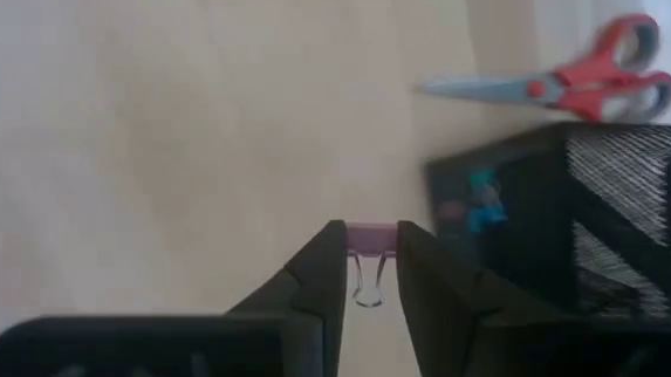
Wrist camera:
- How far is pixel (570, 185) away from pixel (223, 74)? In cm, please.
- The distance is about 20.3 cm.
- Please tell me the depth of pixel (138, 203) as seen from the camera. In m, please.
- About 0.174 m.
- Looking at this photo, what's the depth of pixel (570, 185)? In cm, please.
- That's 22.2 cm.
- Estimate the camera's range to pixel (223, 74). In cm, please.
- Its depth is about 17.4 cm.
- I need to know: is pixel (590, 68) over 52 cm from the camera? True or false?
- false
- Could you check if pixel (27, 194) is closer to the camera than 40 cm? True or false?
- true
